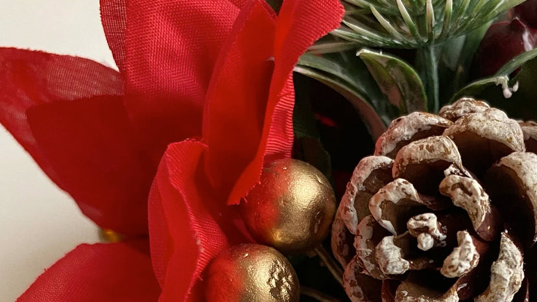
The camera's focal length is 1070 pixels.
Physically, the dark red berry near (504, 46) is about 12 mm in length.
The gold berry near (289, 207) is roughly 12 mm across.
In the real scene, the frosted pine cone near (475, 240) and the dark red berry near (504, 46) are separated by 41 mm, point to point.
